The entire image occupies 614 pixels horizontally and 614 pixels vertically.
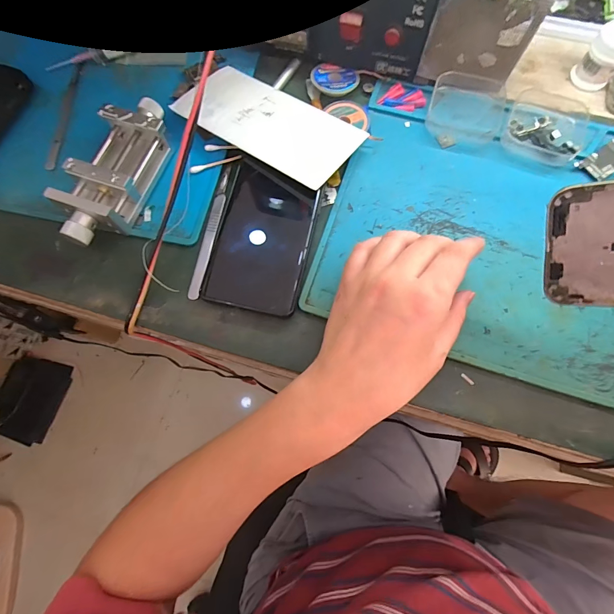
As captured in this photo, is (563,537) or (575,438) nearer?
(575,438)

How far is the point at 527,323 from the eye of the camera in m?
0.262

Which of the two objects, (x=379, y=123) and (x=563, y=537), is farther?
(x=563, y=537)

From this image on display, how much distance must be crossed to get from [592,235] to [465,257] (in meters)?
0.077

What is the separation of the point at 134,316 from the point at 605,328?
1.182 ft

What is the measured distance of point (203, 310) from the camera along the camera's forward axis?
271mm

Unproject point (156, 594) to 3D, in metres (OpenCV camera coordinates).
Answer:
(-0.097, 0.185, 0.220)

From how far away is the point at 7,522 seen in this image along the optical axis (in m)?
0.884

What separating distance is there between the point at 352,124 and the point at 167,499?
0.331m

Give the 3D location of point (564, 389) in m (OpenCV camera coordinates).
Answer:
(0.186, 0.059, 0.247)

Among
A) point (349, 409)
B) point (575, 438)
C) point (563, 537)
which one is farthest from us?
point (563, 537)

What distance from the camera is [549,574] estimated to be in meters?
0.436

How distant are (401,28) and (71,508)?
1.259 m

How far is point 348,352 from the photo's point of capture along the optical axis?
21.3 centimetres

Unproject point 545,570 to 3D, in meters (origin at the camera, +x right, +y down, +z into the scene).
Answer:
(0.307, 0.340, 0.440)

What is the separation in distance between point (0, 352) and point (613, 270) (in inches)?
48.33

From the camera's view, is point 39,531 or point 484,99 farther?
point 39,531

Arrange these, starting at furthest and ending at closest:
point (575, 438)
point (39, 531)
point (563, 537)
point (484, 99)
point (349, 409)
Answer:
point (39, 531), point (563, 537), point (484, 99), point (575, 438), point (349, 409)

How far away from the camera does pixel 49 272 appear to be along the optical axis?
28.1 centimetres

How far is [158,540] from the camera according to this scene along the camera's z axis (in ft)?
0.734

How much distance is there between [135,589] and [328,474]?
274 mm

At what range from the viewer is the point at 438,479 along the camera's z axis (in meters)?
0.444

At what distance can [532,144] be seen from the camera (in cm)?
29.7
